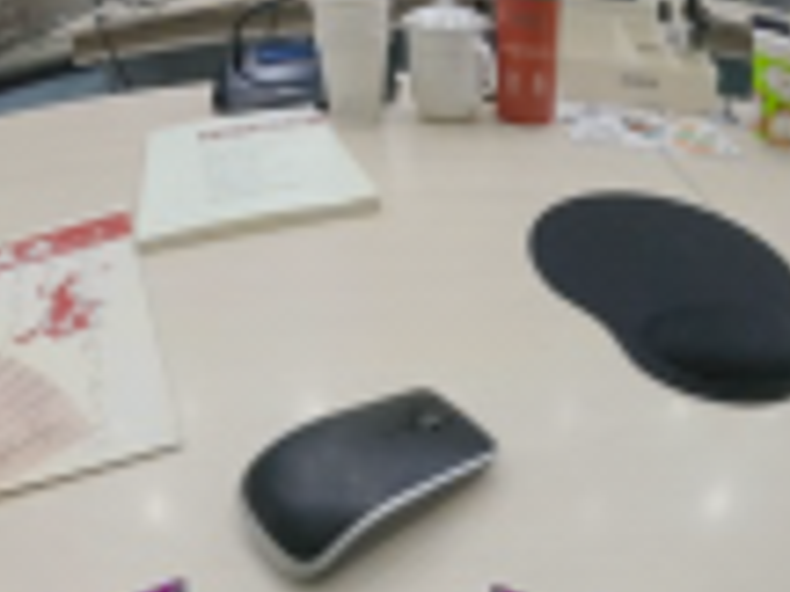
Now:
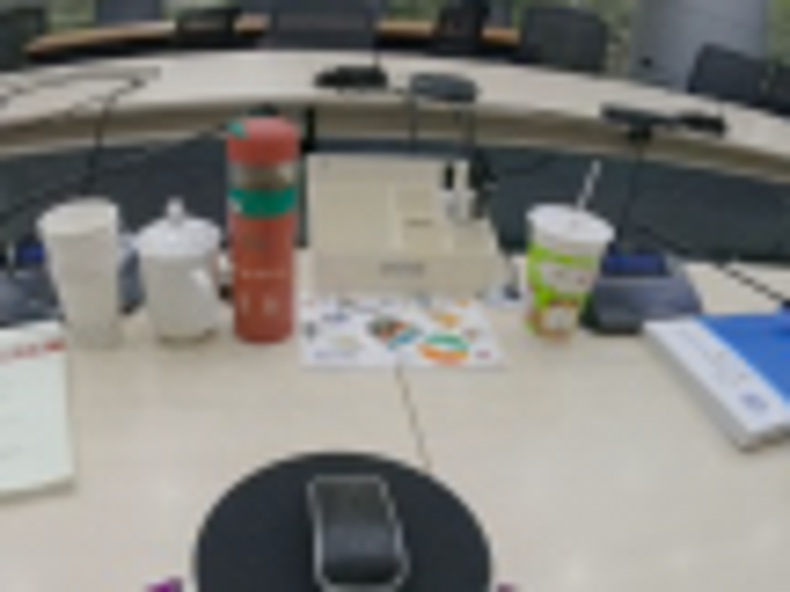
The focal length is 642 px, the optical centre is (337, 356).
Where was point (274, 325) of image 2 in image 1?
[541, 105]
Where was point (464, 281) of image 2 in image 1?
[692, 100]
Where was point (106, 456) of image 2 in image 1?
[401, 191]
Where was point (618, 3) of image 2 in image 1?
out of view
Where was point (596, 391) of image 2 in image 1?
out of view
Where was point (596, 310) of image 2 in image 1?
out of view
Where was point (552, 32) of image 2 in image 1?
out of view
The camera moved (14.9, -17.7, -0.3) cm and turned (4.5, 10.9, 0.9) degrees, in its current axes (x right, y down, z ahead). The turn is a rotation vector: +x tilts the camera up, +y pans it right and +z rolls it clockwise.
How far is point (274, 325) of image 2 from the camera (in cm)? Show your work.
Match in image 1: (541, 105)
Lens distortion: too large to triangulate
Estimated depth ≈ 64.7 cm
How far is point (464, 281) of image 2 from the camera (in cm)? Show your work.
Match in image 1: (692, 100)
Lens distortion: too large to triangulate
Estimated depth ≈ 75.8 cm
